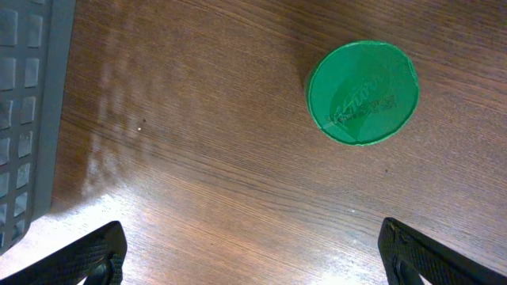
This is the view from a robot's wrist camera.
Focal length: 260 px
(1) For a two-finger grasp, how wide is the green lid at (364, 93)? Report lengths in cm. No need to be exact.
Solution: 6 centimetres
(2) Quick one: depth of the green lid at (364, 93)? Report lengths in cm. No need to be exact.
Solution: 16 centimetres
